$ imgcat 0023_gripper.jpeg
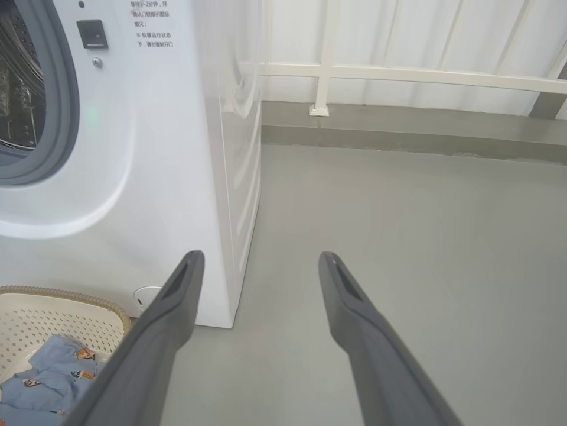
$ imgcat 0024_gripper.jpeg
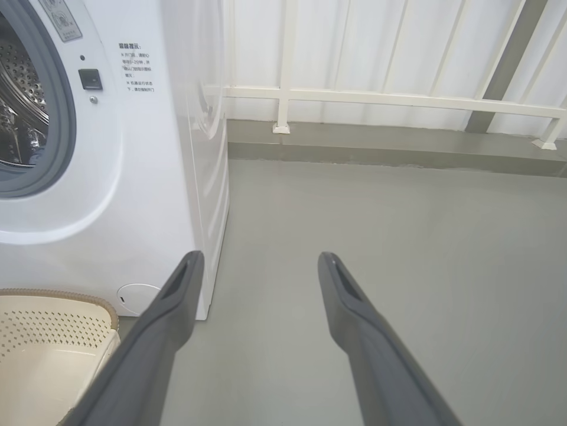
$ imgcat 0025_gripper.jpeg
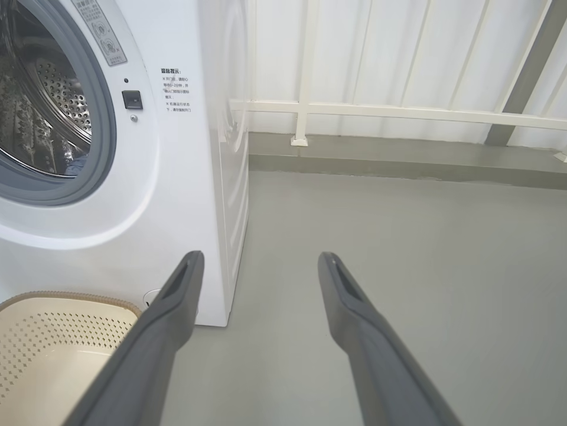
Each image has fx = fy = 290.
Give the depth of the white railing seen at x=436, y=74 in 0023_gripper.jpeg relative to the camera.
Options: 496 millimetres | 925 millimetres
925 millimetres

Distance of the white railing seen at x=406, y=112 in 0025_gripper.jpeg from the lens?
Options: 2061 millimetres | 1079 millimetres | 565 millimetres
1079 millimetres

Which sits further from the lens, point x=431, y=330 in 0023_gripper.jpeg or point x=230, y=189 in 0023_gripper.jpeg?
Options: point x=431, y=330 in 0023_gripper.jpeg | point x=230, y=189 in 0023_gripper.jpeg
point x=431, y=330 in 0023_gripper.jpeg

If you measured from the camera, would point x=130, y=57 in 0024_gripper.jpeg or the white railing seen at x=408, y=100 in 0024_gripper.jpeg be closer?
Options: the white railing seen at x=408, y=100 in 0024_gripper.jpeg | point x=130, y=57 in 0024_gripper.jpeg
point x=130, y=57 in 0024_gripper.jpeg

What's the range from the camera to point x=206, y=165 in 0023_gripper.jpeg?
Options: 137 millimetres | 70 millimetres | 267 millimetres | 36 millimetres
267 millimetres

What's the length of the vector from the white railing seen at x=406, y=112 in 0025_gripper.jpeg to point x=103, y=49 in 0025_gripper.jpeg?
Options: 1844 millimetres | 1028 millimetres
1028 millimetres

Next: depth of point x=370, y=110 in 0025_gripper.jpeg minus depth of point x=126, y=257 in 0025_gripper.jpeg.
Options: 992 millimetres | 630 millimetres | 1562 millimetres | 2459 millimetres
630 millimetres

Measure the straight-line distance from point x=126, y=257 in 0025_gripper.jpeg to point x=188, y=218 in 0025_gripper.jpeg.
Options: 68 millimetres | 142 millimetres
142 millimetres

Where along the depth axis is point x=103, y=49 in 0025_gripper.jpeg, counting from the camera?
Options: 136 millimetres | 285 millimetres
285 millimetres

